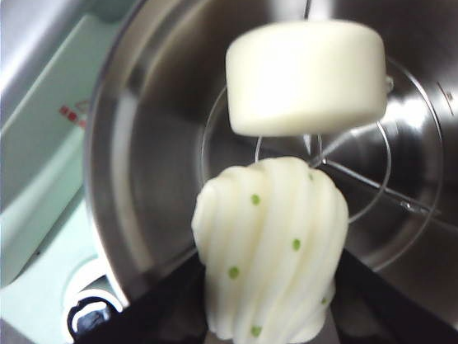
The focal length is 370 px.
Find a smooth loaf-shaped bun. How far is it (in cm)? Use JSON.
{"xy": [306, 77], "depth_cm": 12.4}
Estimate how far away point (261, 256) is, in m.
0.091
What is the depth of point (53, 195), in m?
0.178
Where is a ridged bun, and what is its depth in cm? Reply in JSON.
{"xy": [271, 250], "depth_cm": 9.1}
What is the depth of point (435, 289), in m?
0.145
